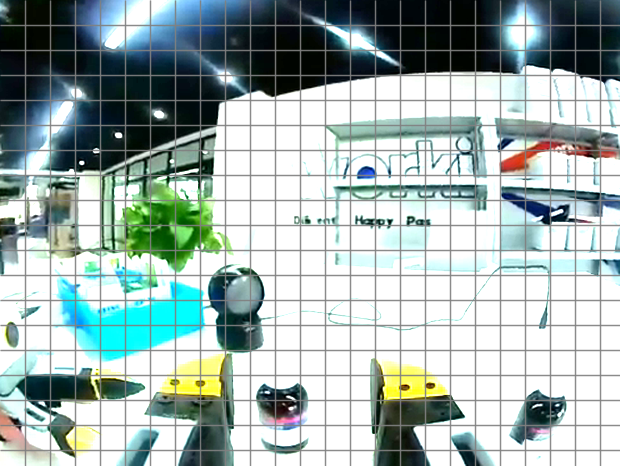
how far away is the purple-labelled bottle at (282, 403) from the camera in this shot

19 cm.

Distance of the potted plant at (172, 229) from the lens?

65 cm.

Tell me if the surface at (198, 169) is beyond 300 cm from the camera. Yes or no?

Yes.

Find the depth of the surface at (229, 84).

307 cm.

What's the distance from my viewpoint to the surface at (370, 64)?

254 cm.

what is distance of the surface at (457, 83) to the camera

219 cm.

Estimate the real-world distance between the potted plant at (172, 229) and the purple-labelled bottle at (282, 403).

59 cm.

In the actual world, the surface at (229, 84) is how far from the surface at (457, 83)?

278 cm.

